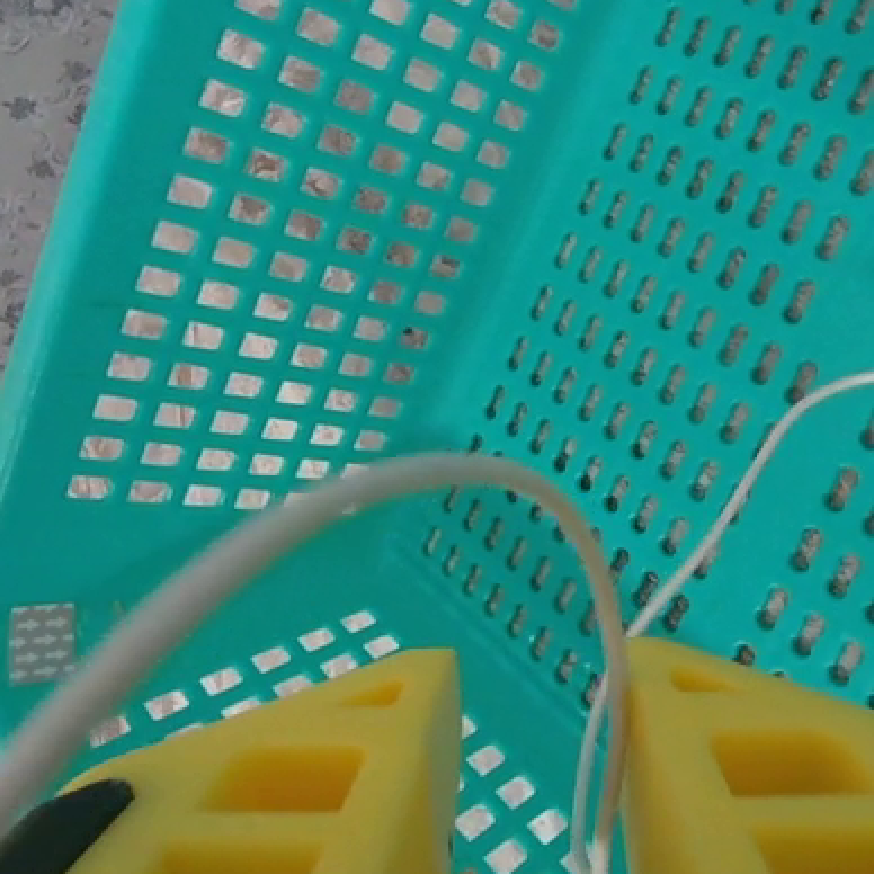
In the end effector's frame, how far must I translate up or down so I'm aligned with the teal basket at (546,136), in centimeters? 2.5 centimeters up.
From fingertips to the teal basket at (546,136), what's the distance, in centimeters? Roughly 16.3 centimeters.
